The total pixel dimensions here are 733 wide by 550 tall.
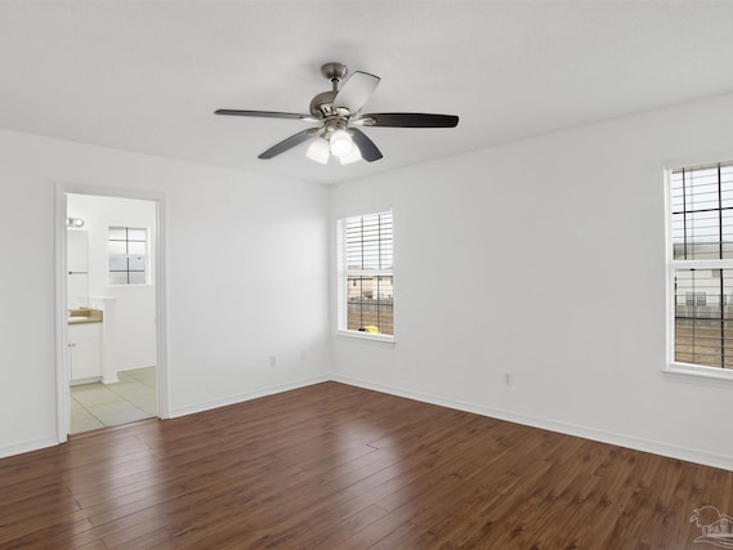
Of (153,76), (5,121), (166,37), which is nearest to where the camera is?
(166,37)

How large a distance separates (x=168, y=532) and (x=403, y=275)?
3.39 meters

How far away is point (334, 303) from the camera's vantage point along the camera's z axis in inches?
228

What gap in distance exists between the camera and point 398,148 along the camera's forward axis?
419 cm

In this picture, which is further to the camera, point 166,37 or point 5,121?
point 5,121

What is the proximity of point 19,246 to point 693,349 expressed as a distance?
5.36 m

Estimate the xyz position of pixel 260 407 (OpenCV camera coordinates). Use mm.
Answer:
(-1135, 1420, 4565)

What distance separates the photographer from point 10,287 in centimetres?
338

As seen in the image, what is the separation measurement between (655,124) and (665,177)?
0.41m

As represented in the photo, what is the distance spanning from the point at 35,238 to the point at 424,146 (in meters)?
3.50

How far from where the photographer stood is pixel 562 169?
381 cm

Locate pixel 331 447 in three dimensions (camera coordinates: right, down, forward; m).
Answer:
(-0.29, 1.41, 3.50)

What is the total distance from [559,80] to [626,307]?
1857mm

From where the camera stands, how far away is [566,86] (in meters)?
2.89

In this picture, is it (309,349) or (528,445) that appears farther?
(309,349)

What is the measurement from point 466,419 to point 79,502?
10.4ft

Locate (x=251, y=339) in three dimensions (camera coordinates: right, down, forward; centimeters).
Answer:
(-134, 75, 495)

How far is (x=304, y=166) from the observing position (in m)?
4.79

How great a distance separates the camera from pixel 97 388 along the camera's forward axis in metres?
5.38

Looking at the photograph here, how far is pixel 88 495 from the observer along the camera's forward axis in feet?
8.89

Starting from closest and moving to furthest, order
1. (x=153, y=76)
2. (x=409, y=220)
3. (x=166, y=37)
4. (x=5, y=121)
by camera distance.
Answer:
1. (x=166, y=37)
2. (x=153, y=76)
3. (x=5, y=121)
4. (x=409, y=220)

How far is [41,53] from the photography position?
2.25 metres

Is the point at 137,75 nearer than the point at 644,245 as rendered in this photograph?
Yes
